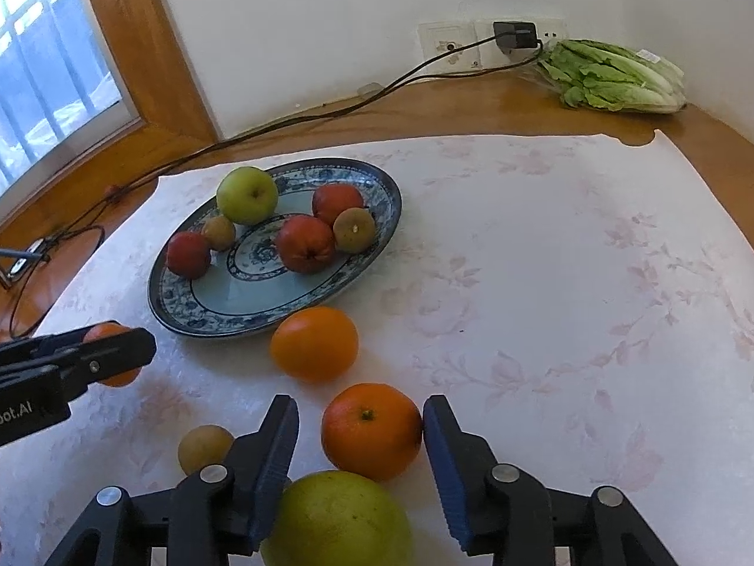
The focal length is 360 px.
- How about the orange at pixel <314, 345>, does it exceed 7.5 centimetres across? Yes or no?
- no
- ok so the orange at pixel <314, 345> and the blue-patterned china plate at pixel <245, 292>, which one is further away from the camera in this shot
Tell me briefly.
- The blue-patterned china plate is further.
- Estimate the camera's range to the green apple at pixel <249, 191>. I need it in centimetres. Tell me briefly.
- About 22.6 centimetres from the camera.
